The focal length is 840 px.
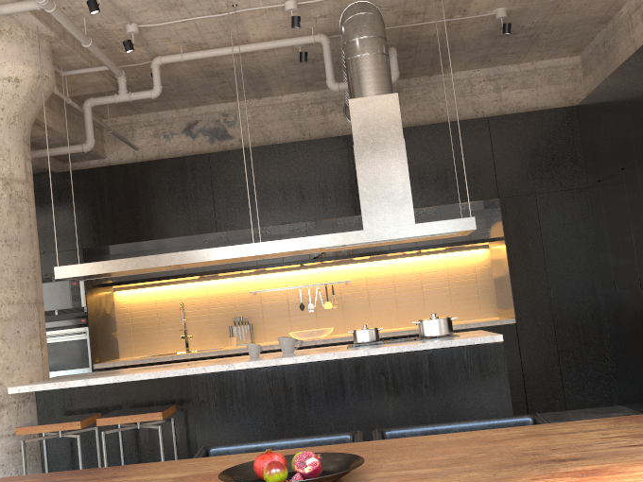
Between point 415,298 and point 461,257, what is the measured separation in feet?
2.28

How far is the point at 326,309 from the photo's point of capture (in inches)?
378

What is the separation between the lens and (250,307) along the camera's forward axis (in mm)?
9637

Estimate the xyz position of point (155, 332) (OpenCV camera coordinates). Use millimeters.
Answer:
(-1929, 1061, 9667)

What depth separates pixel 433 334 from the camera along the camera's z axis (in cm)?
614

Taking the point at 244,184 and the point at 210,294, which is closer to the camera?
the point at 244,184

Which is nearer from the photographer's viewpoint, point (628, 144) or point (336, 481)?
point (336, 481)

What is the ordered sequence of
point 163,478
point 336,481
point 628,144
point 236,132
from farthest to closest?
point 236,132 > point 628,144 > point 163,478 > point 336,481

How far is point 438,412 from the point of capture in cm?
576

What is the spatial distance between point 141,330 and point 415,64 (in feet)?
14.2

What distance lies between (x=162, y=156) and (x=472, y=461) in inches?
309

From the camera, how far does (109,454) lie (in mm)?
6166

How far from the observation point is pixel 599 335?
333 inches

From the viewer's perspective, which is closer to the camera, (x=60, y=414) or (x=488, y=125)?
(x=60, y=414)

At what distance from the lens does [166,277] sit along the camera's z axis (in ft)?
30.5

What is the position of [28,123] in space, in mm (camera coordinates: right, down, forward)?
(-2348, -945, 6614)

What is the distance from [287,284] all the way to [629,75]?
4.34m

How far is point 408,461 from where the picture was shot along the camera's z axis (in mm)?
2630

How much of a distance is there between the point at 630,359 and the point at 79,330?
214 inches

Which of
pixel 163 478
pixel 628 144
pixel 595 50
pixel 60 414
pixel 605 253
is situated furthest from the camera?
pixel 595 50

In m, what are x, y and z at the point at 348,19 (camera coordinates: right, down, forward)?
(0.20, -1.69, 6.41)

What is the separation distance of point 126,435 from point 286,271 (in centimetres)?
379

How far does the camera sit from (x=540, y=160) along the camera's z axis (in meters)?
8.61
